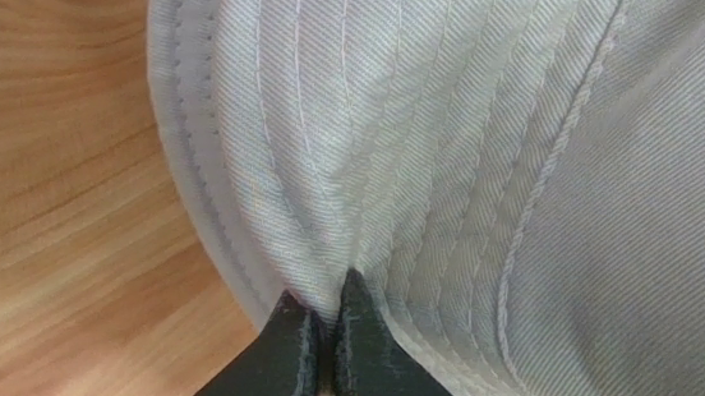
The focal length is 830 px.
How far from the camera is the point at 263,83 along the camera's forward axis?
140 mm

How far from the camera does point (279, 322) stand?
0.386ft

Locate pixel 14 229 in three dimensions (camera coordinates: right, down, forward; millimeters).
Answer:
(-88, 8, 212)

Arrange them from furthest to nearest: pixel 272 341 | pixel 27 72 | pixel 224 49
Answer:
pixel 27 72 > pixel 224 49 > pixel 272 341

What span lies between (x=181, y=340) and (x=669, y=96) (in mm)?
149

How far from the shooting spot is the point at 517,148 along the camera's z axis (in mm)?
151

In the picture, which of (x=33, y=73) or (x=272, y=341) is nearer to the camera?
(x=272, y=341)

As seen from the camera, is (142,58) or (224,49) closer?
(224,49)

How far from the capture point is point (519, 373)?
0.493 ft

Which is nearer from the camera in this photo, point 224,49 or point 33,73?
point 224,49

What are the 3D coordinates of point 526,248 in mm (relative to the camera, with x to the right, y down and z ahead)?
(31, 9, 151)

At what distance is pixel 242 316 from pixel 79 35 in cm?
9.2

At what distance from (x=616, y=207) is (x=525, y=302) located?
0.076ft

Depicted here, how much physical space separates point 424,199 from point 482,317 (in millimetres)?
24

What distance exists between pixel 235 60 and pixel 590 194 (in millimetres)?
66

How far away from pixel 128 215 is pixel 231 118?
0.099 m

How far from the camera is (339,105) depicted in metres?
0.140

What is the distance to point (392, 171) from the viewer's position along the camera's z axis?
5.74 inches

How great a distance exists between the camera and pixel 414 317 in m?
0.149

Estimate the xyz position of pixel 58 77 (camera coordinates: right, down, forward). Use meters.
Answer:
(-0.079, -0.032, 0.220)

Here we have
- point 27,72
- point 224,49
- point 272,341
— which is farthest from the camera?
point 27,72

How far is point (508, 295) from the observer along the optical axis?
0.496 ft

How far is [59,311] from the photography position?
0.217m
